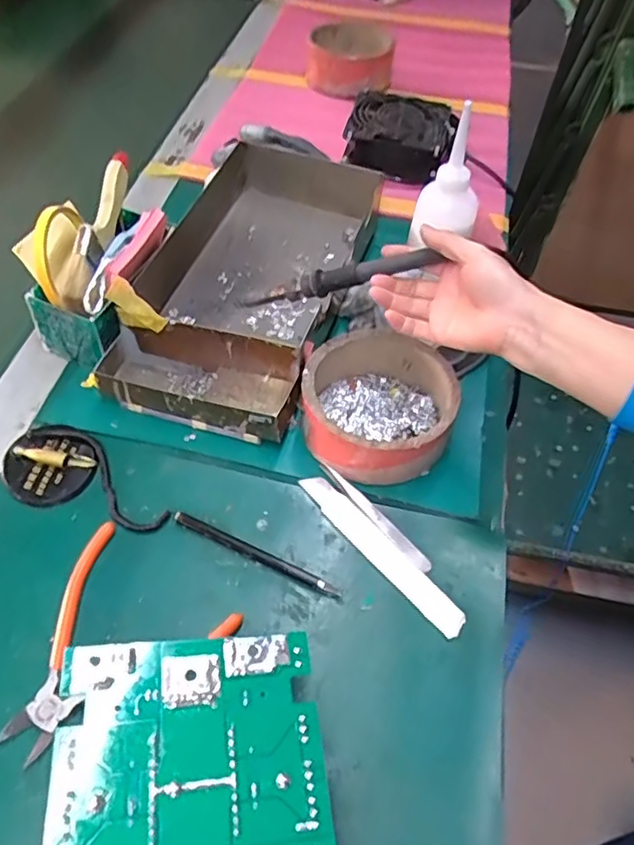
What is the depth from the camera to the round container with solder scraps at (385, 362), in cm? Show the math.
Opposite edges: (302, 402), (461, 402)
Real size across the line of sight ~ 13.0 cm
Size in the image = 461 - 302 = 159 px
Focal length ~ 600 px
Distance from the camera = focal length * real size / size in the image = 600 * 13.0 / 159 = 49.1 cm
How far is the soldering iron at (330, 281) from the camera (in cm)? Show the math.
Opposite edges: (243, 301), (445, 259)
Real size across the line of sight ~ 16.7 cm
Size in the image = sqrt((445 - 243)**2 + (301 - 259)**2) = 206 px
Distance from the camera = focal length * real size / size in the image = 600 * 16.7 / 206 = 48.6 cm
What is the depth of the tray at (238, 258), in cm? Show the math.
Opposite edges: (299, 153), (181, 419)
Real size across the line of sight ~ 27.7 cm
Size in the image = sqrt((299 - 181)**2 + (419 - 153)**2) = 291 px
Distance from the camera = focal length * real size / size in the image = 600 * 27.7 / 291 = 57.1 cm
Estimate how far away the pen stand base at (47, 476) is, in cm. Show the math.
Opposite edges: (2, 468), (96, 468)
Real size across the line of sight ~ 7.3 cm
Size in the image = 96 - 2 = 94 px
Distance from the camera = focal length * real size / size in the image = 600 * 7.3 / 94 = 46.6 cm
